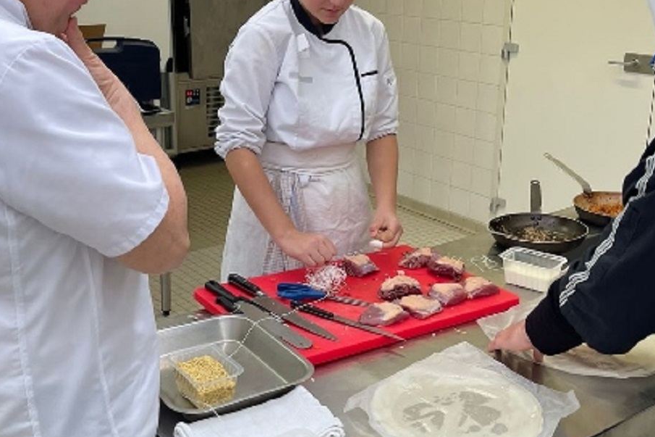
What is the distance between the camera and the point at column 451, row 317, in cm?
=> Around 224.8 cm.
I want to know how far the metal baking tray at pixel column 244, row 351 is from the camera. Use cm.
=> The metal baking tray at pixel column 244, row 351 sits about 212.4 cm away.
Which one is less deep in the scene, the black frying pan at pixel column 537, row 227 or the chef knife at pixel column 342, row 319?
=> Looks like the chef knife.
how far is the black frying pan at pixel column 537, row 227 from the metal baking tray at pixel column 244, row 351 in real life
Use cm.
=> That's roughly 87.1 cm.
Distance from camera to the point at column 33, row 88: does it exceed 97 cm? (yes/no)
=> yes
